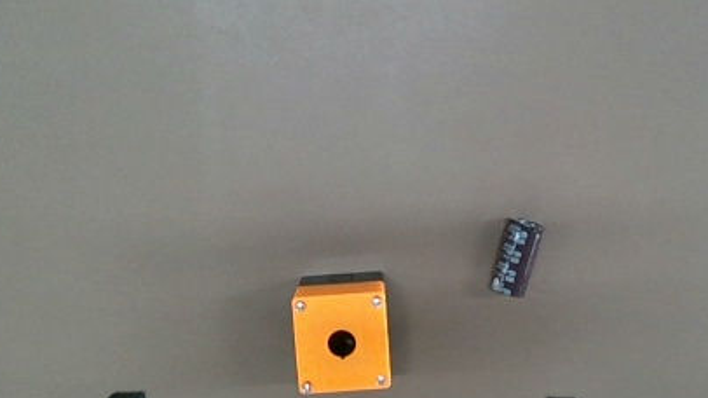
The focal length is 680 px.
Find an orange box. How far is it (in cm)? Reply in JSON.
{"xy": [340, 313], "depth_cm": 51.7}
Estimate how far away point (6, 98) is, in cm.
54.9
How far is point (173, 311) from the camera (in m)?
0.575
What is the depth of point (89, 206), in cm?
56.2
